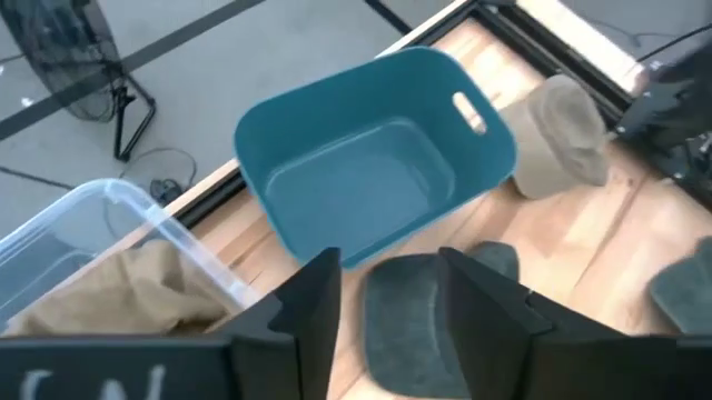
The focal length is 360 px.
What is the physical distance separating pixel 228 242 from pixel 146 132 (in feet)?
3.705

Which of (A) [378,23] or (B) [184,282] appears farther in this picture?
(A) [378,23]

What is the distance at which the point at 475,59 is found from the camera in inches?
23.22

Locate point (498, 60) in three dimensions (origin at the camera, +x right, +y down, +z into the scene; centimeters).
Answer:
(23.4, -24.0, 59.8)

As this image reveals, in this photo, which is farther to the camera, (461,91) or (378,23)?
(378,23)

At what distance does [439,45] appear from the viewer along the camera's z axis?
23.10 inches

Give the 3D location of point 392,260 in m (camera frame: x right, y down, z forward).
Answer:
(0.040, 0.068, 0.436)

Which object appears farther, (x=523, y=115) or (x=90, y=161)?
(x=90, y=161)

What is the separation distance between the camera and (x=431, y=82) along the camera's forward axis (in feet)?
1.472

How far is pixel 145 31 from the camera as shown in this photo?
4.754 feet

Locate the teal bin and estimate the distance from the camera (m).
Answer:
(367, 182), 0.470 m

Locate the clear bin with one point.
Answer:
(135,222)

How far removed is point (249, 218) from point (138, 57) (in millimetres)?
1360

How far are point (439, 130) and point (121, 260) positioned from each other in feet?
1.267

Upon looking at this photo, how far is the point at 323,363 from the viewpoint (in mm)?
79

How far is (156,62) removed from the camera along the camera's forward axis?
1.407 m

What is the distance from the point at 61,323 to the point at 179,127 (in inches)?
49.33

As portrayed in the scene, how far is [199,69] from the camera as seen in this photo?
56.33 inches

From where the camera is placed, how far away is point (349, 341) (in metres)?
0.399
